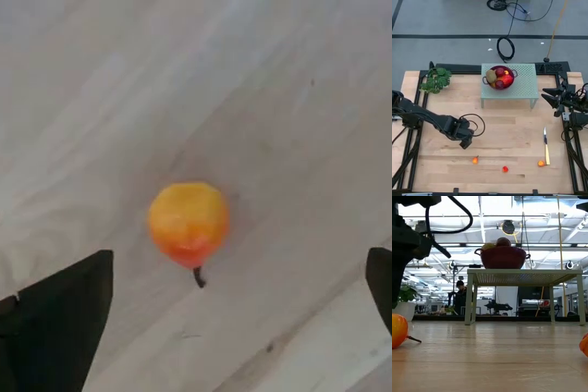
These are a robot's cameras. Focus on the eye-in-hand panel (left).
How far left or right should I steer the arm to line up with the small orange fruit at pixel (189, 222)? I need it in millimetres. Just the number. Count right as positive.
-17
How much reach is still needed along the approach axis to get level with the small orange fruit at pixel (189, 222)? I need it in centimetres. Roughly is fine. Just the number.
2
